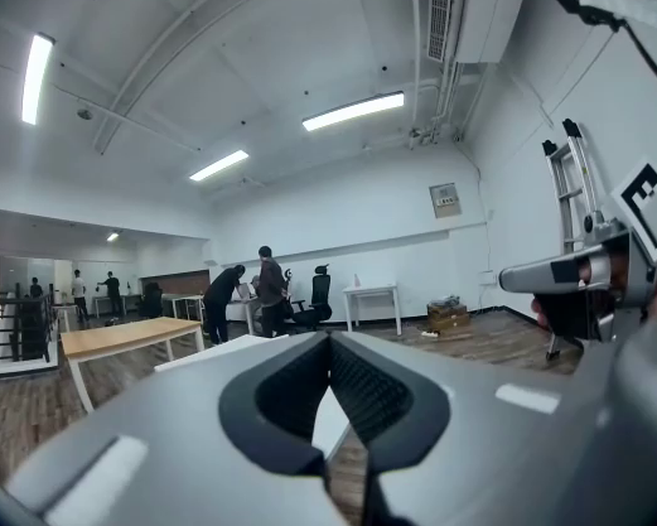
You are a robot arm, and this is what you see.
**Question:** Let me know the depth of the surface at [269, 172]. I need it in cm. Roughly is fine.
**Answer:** about 312 cm

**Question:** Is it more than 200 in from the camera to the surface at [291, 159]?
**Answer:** nope

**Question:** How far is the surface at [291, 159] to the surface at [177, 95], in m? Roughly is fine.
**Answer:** about 2.00 m

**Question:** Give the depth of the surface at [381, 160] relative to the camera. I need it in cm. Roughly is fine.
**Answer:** about 278 cm

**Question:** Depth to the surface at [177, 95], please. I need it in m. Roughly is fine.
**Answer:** about 1.31 m

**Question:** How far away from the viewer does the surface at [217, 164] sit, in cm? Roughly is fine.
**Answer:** about 211 cm

